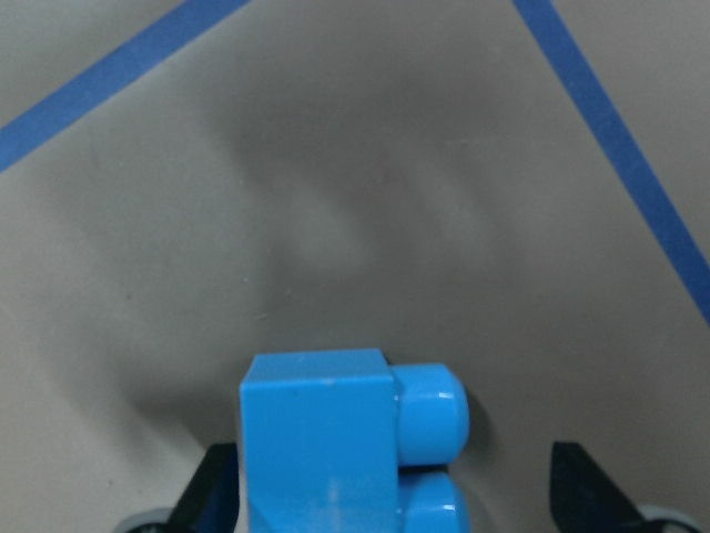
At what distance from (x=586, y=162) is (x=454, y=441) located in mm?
92

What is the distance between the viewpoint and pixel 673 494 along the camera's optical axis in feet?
0.547

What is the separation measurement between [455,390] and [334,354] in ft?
0.118

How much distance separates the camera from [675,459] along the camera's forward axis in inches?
6.53

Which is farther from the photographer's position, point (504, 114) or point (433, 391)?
point (504, 114)

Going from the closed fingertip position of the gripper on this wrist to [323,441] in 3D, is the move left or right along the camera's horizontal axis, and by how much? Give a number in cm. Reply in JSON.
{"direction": "left", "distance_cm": 2.1}

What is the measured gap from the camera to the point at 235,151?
0.149 metres

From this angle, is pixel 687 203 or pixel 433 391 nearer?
pixel 433 391

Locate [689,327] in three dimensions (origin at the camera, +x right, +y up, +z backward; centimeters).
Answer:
(10.5, -1.8, -16.3)

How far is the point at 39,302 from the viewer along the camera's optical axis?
0.489 feet

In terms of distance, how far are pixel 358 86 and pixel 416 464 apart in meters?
0.107

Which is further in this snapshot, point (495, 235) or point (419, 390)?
point (495, 235)

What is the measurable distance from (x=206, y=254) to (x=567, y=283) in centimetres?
11.0

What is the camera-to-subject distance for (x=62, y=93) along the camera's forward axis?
145 millimetres

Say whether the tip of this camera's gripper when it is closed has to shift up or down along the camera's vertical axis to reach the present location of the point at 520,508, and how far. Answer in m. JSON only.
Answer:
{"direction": "down", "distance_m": 0.019}

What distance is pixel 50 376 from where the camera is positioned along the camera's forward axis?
0.495 feet

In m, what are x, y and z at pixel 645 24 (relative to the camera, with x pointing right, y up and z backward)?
(0.086, 0.073, -0.154)

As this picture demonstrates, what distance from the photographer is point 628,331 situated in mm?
161

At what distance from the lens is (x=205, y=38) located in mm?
147

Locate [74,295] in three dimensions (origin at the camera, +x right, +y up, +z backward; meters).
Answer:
(-0.082, -0.008, -0.150)

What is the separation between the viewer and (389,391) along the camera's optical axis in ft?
0.409

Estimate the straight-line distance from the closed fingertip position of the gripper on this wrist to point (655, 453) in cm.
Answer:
8.3

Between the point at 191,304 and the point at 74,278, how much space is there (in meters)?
0.034

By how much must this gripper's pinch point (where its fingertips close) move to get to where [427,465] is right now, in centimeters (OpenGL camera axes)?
(0.8, 0.1, 1.2)

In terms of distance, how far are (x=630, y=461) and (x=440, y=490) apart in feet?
0.231
